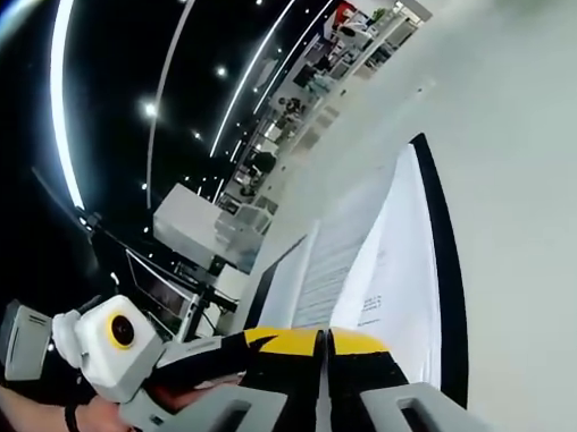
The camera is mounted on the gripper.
depth of the spot at pixel (362, 151) relative to the page @ (401, 256), how much more
a: 6.6 cm
b: 24.1 cm
c: 10.2 cm
d: 15.6 cm
Answer: b
depth of the spot at pixel (142, 160) relative to the spot at pixel (501, 98), how much more
a: 1142.0 cm
b: 329.3 cm
c: 613.3 cm
Answer: b
depth of the spot at pixel (339, 286) relative to the spot at pixel (481, 361), how much more
a: 15.0 cm
b: 8.6 cm
Answer: a
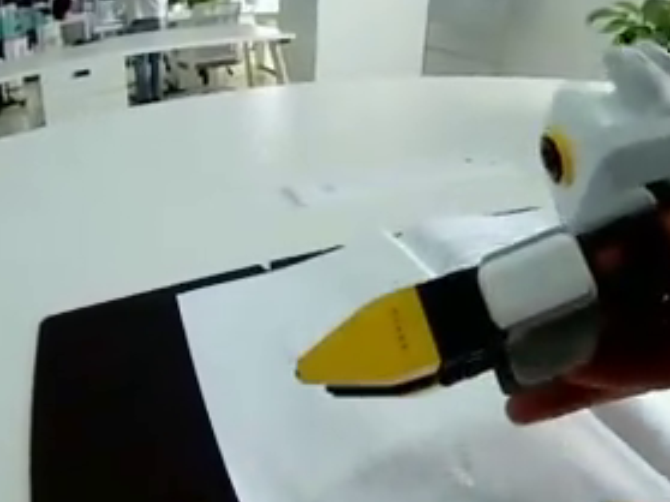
depth of the spot at pixel (78, 263) relative to the page @ (399, 476), how much more
a: 10.7 cm
b: 33.9 cm
c: 6.0 cm
d: 19.1 cm
Answer: d
depth of the spot at pixel (527, 183) relative to the spot at pixel (587, 255), how much more
a: 41.3 cm
b: 15.3 cm
c: 25.1 cm
Answer: a
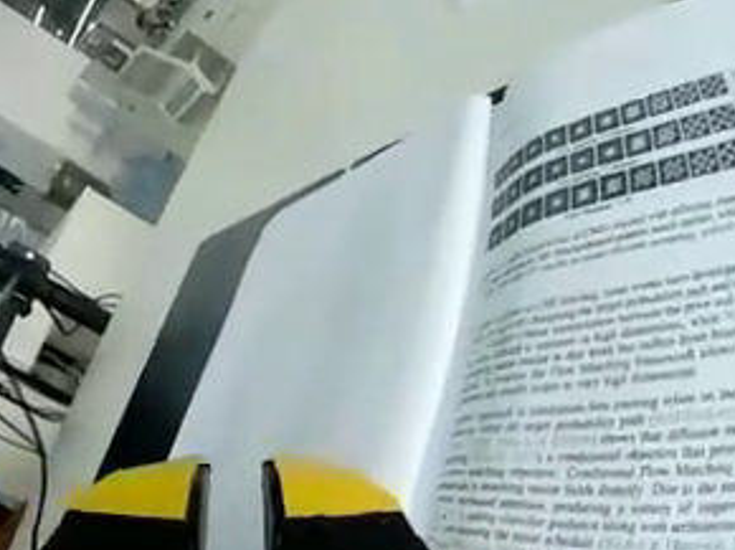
depth of the spot at pixel (462, 112) relative to the printed page @ (660, 300), how much more
a: 92.2 cm
b: 11.9 cm
c: 23.6 cm
d: 46.6 cm
Answer: b
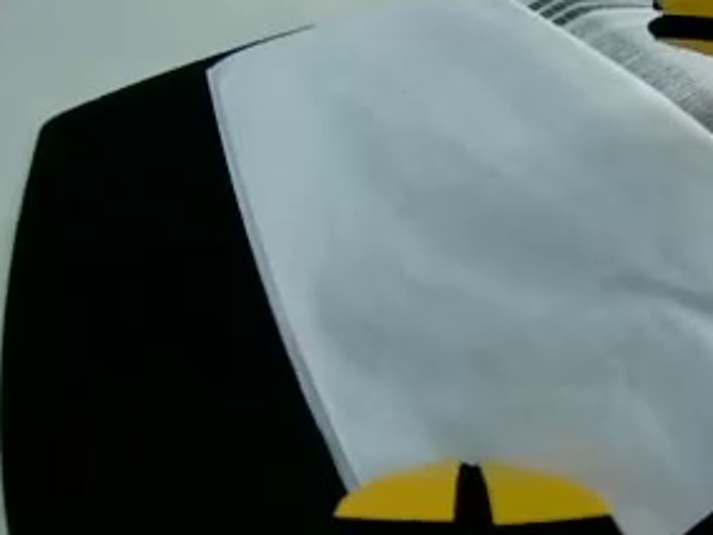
depth of the spot at pixel (382, 71) relative to the blank page @ (513, 249), how much more
a: 3.9 cm
b: 8.4 cm
Answer: b
